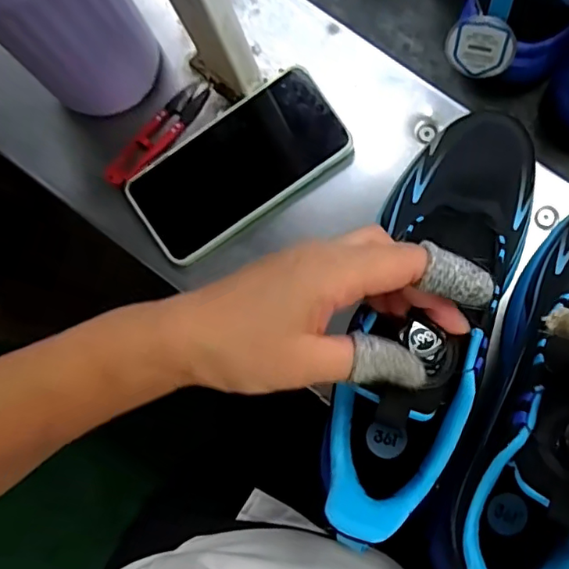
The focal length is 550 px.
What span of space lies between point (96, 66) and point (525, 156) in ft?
0.970

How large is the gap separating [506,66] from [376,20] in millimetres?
121

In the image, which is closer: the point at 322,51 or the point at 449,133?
the point at 449,133

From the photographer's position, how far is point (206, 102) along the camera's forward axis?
0.458 metres

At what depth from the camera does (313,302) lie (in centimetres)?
23.3

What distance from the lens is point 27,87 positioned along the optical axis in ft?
1.617

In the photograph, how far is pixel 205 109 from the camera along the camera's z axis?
1.502ft

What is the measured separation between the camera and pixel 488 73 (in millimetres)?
409

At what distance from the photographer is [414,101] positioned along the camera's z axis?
43.0 cm

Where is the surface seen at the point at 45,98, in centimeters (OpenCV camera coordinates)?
(-17.6, -13.8, 49.1)

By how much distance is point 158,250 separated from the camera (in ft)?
1.391

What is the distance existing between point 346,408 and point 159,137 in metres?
0.270

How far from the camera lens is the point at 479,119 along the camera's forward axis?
359 millimetres

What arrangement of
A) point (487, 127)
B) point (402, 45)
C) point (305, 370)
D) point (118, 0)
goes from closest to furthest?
point (305, 370), point (487, 127), point (118, 0), point (402, 45)

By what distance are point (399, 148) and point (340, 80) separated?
6.7cm

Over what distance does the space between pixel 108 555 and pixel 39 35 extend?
1.186ft

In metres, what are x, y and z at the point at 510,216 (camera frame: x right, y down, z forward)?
(0.144, -0.041, 0.332)

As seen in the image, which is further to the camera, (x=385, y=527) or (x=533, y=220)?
(x=533, y=220)

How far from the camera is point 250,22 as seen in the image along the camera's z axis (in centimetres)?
46.8

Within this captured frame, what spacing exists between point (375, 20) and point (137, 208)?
0.242 metres

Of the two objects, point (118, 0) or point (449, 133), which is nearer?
point (449, 133)

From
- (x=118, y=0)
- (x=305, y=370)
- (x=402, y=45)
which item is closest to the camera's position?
(x=305, y=370)

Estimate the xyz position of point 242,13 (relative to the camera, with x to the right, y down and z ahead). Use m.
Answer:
(-0.024, -0.204, 0.469)
